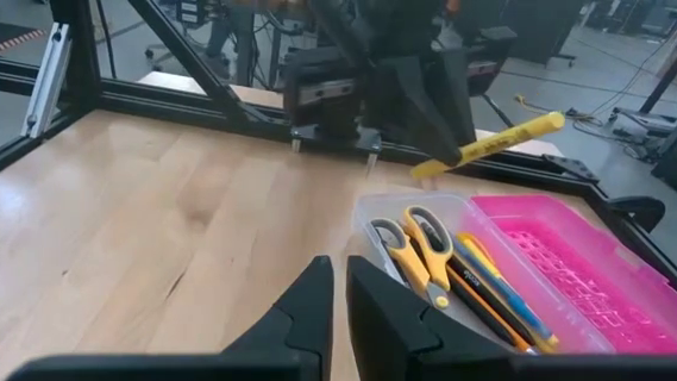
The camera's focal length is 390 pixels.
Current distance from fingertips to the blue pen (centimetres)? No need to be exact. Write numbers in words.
Twenty-nine centimetres.
